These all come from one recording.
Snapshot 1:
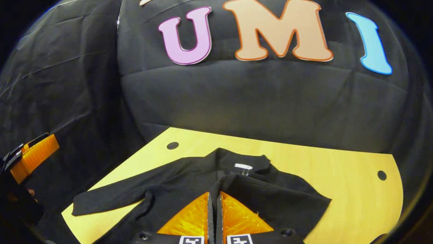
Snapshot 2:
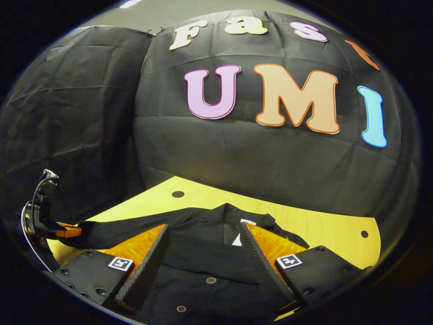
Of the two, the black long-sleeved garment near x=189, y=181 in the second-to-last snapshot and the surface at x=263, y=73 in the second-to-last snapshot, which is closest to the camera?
The black long-sleeved garment near x=189, y=181 in the second-to-last snapshot
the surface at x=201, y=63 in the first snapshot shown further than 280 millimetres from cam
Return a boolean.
True
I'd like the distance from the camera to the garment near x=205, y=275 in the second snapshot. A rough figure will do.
Approx. 249 millimetres
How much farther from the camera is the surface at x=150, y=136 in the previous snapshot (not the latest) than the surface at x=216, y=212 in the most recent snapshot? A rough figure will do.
559 millimetres
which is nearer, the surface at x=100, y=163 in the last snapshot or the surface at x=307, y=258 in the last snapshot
The surface at x=307, y=258 in the last snapshot
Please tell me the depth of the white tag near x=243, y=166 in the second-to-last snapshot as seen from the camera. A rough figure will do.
Approx. 419 millimetres
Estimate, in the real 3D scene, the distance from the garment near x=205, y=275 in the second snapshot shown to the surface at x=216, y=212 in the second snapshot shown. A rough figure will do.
Approx. 257 millimetres
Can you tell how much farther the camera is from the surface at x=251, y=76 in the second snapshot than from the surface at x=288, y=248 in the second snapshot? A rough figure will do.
Approx. 440 millimetres
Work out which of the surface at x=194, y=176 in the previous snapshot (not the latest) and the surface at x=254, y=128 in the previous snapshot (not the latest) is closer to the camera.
The surface at x=194, y=176 in the previous snapshot (not the latest)
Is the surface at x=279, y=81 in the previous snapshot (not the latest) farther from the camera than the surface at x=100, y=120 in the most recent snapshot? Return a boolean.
False
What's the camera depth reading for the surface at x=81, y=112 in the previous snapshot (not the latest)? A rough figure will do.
Approx. 637 millimetres
